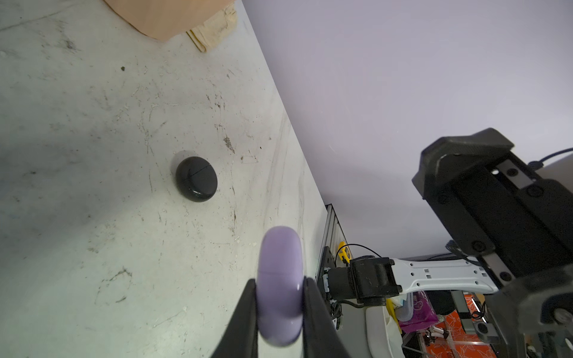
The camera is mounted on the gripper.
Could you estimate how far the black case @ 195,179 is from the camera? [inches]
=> I'd say 8.6 inches.
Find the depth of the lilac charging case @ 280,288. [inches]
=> Roughly 3.1 inches.
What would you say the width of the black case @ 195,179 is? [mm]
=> I'd put it at 44 millimeters.
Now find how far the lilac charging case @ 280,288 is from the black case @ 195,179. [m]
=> Approximately 0.171 meters.
